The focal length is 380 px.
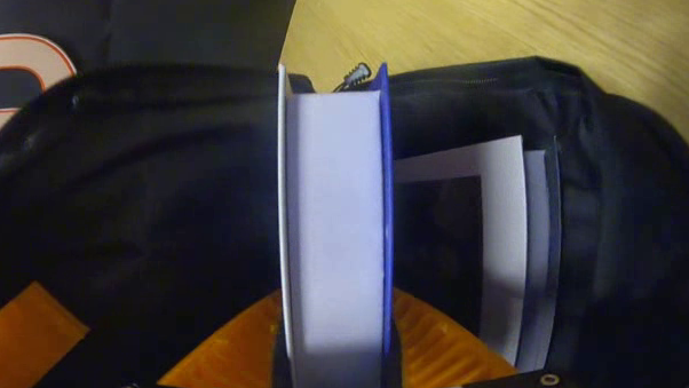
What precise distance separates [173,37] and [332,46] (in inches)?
10.14

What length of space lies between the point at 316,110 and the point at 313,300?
0.07m

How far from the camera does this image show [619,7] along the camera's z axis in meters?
0.14

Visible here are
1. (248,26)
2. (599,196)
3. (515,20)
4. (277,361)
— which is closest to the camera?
(277,361)

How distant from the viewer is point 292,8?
0.53m

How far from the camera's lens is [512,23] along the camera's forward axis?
8.26 inches

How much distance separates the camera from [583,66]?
0.562 feet

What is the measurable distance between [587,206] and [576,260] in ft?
0.10

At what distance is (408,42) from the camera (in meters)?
0.31

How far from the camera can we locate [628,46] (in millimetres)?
141

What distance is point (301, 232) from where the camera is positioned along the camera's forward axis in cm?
11.8

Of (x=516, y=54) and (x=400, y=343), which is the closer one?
(x=400, y=343)

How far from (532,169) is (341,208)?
10.8 centimetres

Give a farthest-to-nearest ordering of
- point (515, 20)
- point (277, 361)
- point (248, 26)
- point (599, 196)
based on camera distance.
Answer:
point (248, 26)
point (515, 20)
point (599, 196)
point (277, 361)

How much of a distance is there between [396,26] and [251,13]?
30.1 centimetres

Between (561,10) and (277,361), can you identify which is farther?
(561,10)

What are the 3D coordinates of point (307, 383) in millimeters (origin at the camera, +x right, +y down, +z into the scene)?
(-12, 78, 115)

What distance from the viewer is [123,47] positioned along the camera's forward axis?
1.459 feet

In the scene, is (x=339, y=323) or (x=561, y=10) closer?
(x=339, y=323)

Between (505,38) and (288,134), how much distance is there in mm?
194

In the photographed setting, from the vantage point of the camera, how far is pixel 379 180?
4.70 inches

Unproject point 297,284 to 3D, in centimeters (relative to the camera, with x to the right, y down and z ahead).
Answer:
(-1.5, 3.4, 11.7)

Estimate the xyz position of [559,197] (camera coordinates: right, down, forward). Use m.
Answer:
(0.106, 0.005, 0.160)
